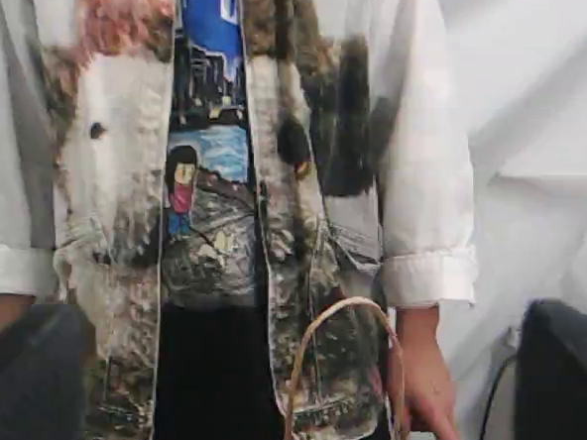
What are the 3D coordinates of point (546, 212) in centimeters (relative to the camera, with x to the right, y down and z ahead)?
(44.9, -1.4, 159.0)

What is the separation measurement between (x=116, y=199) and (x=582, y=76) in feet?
3.49

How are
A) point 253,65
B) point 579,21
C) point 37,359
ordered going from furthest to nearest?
1. point 579,21
2. point 253,65
3. point 37,359

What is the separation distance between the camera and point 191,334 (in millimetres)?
771

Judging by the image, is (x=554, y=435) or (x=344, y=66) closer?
(x=554, y=435)

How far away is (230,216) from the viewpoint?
0.73 meters

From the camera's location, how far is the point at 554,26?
4.730 feet

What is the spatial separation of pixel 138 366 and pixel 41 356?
0.66 meters

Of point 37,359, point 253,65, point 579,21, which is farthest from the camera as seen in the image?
point 579,21

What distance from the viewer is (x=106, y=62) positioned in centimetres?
68.9

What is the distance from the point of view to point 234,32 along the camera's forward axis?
0.71 metres

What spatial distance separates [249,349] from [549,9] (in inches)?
35.76

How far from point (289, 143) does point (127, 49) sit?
0.494 ft

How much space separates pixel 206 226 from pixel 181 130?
0.08 m

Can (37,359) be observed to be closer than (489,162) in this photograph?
Yes

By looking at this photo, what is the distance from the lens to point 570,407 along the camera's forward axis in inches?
4.09

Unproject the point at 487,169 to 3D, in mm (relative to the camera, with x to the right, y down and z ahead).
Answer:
(329, -85, 1513)

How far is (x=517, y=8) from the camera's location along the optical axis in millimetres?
1394

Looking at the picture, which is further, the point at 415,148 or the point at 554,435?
the point at 415,148

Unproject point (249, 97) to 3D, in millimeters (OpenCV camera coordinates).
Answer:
(-36, -99, 717)

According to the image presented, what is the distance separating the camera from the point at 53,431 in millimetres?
109

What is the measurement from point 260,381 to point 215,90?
256 millimetres

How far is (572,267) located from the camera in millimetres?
1647
